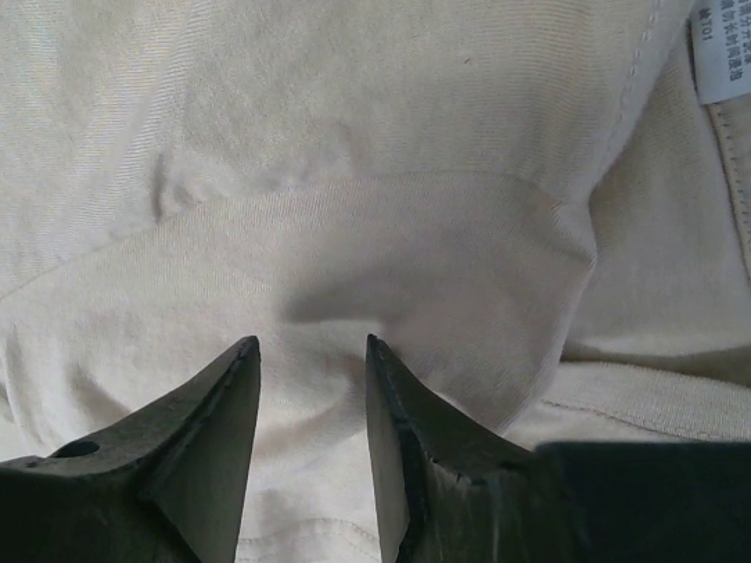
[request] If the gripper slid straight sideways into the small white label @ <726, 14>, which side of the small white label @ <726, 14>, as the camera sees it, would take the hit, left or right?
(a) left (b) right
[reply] a
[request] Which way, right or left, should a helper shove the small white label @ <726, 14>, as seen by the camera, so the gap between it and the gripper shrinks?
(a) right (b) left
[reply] b
